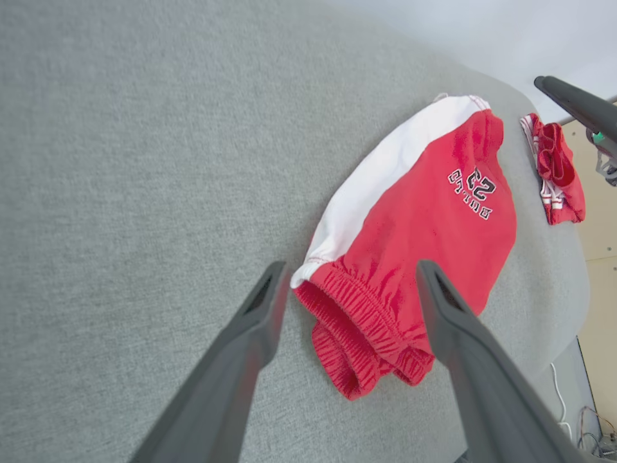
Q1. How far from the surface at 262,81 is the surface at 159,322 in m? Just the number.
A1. 0.178

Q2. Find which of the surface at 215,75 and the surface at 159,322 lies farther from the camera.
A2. surface at 215,75

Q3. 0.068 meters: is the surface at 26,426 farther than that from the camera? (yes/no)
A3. Yes.

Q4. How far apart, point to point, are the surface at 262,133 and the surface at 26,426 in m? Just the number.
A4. 0.197

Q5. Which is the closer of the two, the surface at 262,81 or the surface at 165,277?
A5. surface at 165,277

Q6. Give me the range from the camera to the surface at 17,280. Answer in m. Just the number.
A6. 0.147

